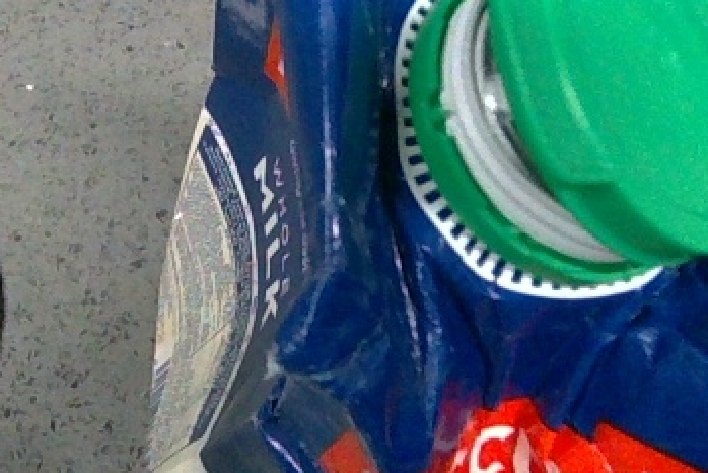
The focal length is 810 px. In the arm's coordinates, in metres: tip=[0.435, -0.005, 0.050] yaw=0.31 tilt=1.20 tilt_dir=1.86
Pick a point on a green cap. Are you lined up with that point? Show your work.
Green cap: at (623, 98)
Going straight down, the gripper lands at: (318, 287)
Gap right in the image ≈ 0.014 m
Gap up in the image ≈ -0.010 m (measured parallel to the ground, though from here the point appears above the landing spot)
Image right, in the arm's axes = (cos(yaw), sin(yaw)) = (cos(0.31), sin(0.31)) = (0.952, 0.305)
Image up, in the arm's axes = (-sin(yaw), cos(yaw)) = (-0.305, 0.952)
Move = gap right * image right + gap up * image up = 0.014 * (0.952, 0.305) + (-0.010) * (-0.305, 0.952) = (0.016, -0.005) m
New position = tip + move = (0.435, -0.005) + (0.016, -0.005) = (0.451, -0.010) m
Length of the move = sqrt(0.016^2 + (-0.005)^2) = 0.017 m
Lined up (within 0.02 m)? 0.017 < 0.02, so yes
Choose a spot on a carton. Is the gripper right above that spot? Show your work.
Carton: at (502, 252)
Going straight down, the gripper lands at: (318, 287)
Gap right in the image ≈ 0.009 m
Gap up in the image ≈ -0.015 m (measured parallel to the ground, though from here the point appears above the landing spot)
Image right, in the arm's axes = (cos(yaw), sin(yaw)) = (cos(0.31), sin(0.31)) = (0.952, 0.305)
Image up, in the arm's axes = (-sin(yaw), cos(yaw)) = (-0.305, 0.952)
Move = gap right * image right + gap up * image up = 0.009 * (0.952, 0.305) + (-0.015) * (-0.305, 0.952) = (0.013, -0.012) m
New position = tip + move = (0.435, -0.005) + (0.013, -0.012) = (0.448, -0.017) m
Length of the move = sqrt(0.013^2 + (-0.012)^2) = 0.018 m
Lined up (within 0.02 m)? 0.018 < 0.02, so yes
